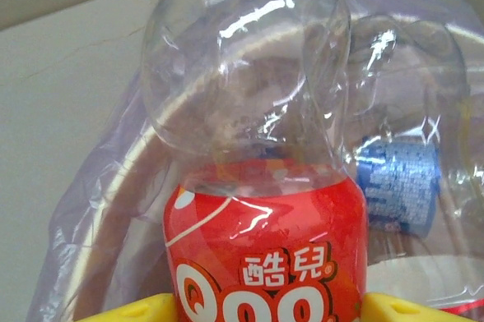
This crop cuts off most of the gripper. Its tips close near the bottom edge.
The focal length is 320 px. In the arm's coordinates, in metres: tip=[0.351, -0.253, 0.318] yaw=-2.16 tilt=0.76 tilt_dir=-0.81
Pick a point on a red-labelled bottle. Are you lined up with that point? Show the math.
Red-labelled bottle: pixel (267, 273)
Going straight down, the gripper lands at: (269, 311)
Offset right in the picture ≈ -0.004 m
Offset up in the picture ≈ 0.010 m
Picture right, in the arm's axes = (cos(yaw), sin(yaw)) = (cos(-2.16), sin(-2.16)) = (-0.556, -0.831)
Picture up, in the arm's axes = (-sin(yaw), cos(yaw)) = (0.831, -0.556)
Move = offset right * picture right + offset up * picture up = -0.004 * (-0.556, -0.831) + 0.010 * (0.831, -0.556) = (0.011, -0.002) m
Goal = tip + move = (0.351, -0.253) + (0.011, -0.002) = (0.362, -0.255) m
Distance to move = sqrt(0.011^2 + (-0.002)^2) = 0.011 m
Lined up (within 0.02 m)? 0.011 < 0.02, so yes
